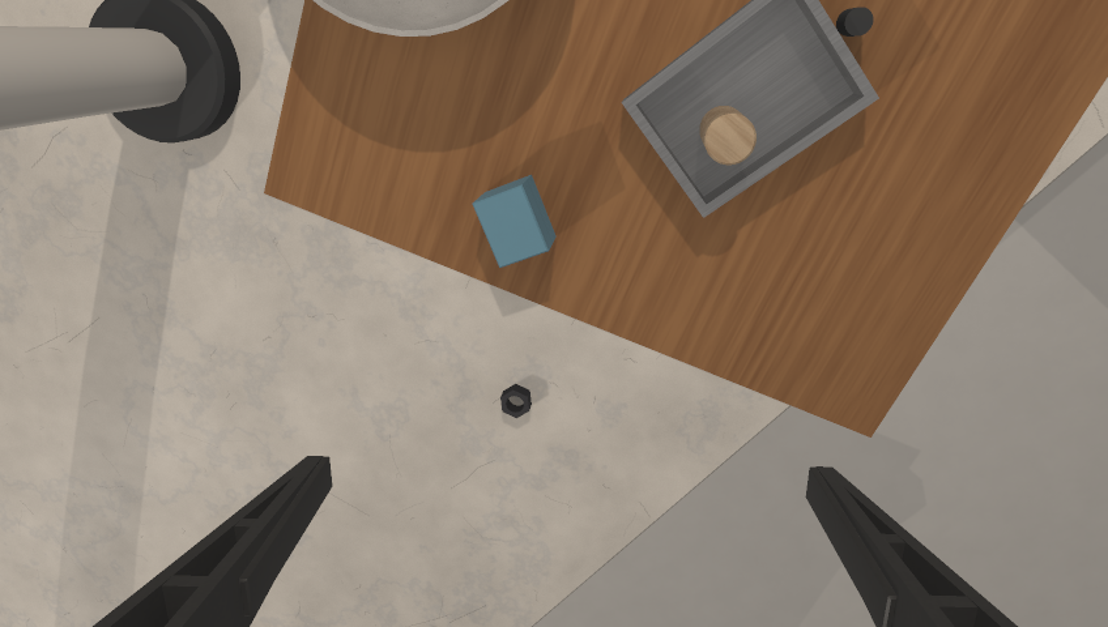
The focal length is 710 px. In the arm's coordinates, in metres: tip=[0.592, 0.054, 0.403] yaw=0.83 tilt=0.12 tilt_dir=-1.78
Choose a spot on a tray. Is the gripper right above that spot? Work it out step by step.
Tray: at (755, 79)
Going straight down, the gripper lands at: (625, 188)
Gap right in the image ≈ 0.072 m
Gap up in the image ≈ 0.065 m
Image right, in the arm's axes = (cos(yaw), sin(yaw)) = (cos(0.83), sin(0.83)) = (0.675, 0.738)
Image up, in the arm's axes = (-sin(yaw), cos(yaw)) = (-0.738, 0.675)
Move = gap right · image right + gap up · image up = 0.072 · (0.675, 0.738) + 0.065 · (-0.738, 0.675) = (0.001, 0.097) m
New position = tip + move = (0.592, 0.054) + (0.001, 0.097) = (0.593, 0.151) m
Distance to move = √(0.001² + 0.097²) = 0.097 m
Lined up (within 0.02 m)? 0.097 ≥ 0.02, so no
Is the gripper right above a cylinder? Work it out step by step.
Cylinder: at (727, 135)
Going straight down, the gripper lands at: (625, 188)
Gap right in the image ≈ 0.053 m
Gap up in the image ≈ 0.040 m
Image right, in the arm's axes = (cos(yaw), sin(yaw)) = (cos(0.83), sin(0.83)) = (0.675, 0.738)
Image up, in the arm's axes = (-sin(yaw), cos(yaw)) = (-0.738, 0.675)
Move = gap right · image right + gap up · image up = 0.053 · (0.675, 0.738) + 0.040 · (-0.738, 0.675) = (0.006, 0.066) m
New position = tip + move = (0.592, 0.054) + (0.006, 0.066) = (0.598, 0.120) m
Distance to move = √(0.006² + 0.066²) = 0.066 m
Lined up (within 0.02 m)? 0.066 ≥ 0.02, so no
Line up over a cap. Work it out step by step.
Cap: at (855, 21)
Going straight down, the gripper lands at: (625, 188)
Gap right in the image ≈ 0.118 m
Gap up in the image ≈ 0.095 m
Image right, in the arm's axes = (cos(yaw), sin(yaw)) = (cos(0.83), sin(0.83)) = (0.675, 0.738)
Image up, in the arm's axes = (-sin(yaw), cos(yaw)) = (-0.738, 0.675)
Move = gap right · image right + gap up · image up = 0.118 · (0.675, 0.738) + 0.095 · (-0.738, 0.675) = (0.010, 0.151) m
New position = tip + move = (0.592, 0.054) + (0.010, 0.151) = (0.602, 0.205) m
Distance to move = √(0.010² + 0.151²) = 0.151 m
Lined up before the move (within 0.02 m)? 0.151 ≥ 0.02, so no
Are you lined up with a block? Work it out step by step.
Block: at (515, 221)
Going straight down, the gripper lands at: (625, 188)
Gap right in the image ≈ -0.062 m
Gap up in the image ≈ -0.014 m
Image right, in the arm's axes = (cos(yaw), sin(yaw)) = (cos(0.83), sin(0.83)) = (0.675, 0.738)
Image up, in the arm's axes = (-sin(yaw), cos(yaw)) = (-0.738, 0.675)
Move = gap right · image right + gap up · image up = -0.062 · (0.675, 0.738) + (-0.014) · (-0.738, 0.675) = (-0.032, -0.055) m
New position = tip + move = (0.592, 0.054) + (-0.032, -0.055) = (0.560, -0.001) m
Distance to move = √((-0.032)² + (-0.055)²) = 0.064 m
Lined up (within 0.02 m)? 0.064 ≥ 0.02, so no
